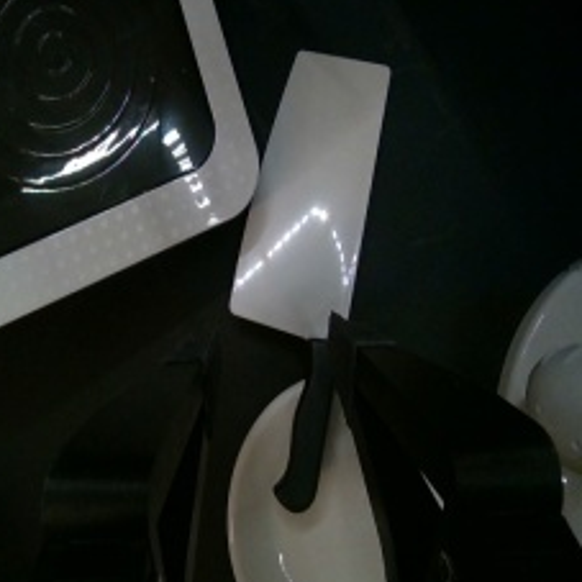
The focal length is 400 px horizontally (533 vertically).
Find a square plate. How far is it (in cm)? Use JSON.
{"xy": [108, 234], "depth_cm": 16.6}
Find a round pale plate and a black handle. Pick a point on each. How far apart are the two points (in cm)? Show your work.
Round pale plate: pixel (311, 542), depth ≈ 17.2 cm
Black handle: pixel (319, 429), depth ≈ 17.0 cm
Gap in the image plane ≈ 3.7 cm
Depth gap = 17.2 - 17.0 = 0.2 cm
Total distance = √(gap in the image plane² + depth gap²) = √(3.7² + 0.2²) = 3.7 cm
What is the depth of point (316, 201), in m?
0.185
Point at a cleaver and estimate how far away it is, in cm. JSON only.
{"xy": [311, 183], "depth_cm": 18.6}
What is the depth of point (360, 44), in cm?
19.1
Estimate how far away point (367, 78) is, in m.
0.188
